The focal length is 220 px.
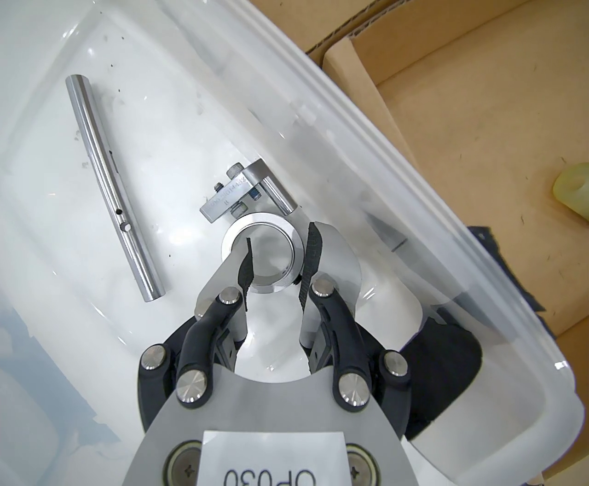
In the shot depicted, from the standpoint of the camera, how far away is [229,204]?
5.11 inches

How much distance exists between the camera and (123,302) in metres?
0.17

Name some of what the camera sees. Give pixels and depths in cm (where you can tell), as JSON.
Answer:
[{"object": "steel rod", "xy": [112, 183], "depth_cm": 14.3}, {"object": "clear plastic bin", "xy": [417, 198]}]

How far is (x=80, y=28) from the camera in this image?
0.430ft

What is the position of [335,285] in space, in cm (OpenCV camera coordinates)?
(2.4, 1.9, 9.3)

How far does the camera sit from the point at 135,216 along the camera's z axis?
0.15 meters

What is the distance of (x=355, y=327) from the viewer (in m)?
0.07

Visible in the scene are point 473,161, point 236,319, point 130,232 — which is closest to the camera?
point 236,319

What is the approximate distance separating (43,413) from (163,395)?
11.21 inches

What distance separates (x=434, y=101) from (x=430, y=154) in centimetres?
3.0

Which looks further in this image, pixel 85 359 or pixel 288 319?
pixel 85 359

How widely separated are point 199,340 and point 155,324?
0.12 m

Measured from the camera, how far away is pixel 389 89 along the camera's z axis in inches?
4.64

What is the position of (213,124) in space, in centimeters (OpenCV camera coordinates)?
(-3.8, -7.1, 13.2)

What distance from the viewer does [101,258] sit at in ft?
0.53

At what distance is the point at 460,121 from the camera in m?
0.12

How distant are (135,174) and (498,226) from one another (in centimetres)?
23.0

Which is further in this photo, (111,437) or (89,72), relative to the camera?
(111,437)
